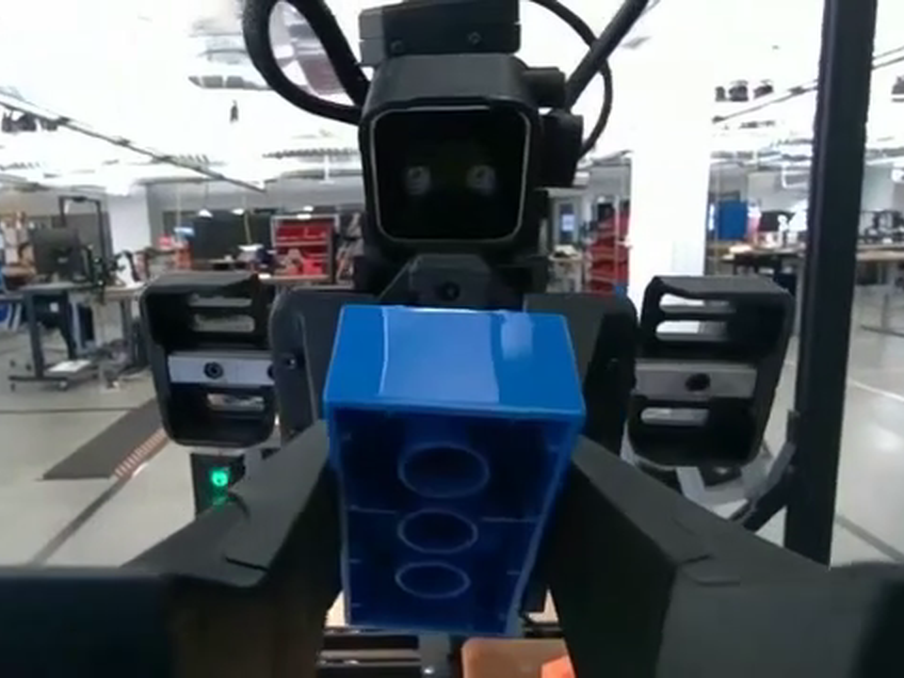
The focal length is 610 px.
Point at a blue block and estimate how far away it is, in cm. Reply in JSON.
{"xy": [451, 388], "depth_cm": 8.1}
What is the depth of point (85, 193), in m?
5.575
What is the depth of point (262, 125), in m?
5.306
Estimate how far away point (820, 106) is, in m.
0.577
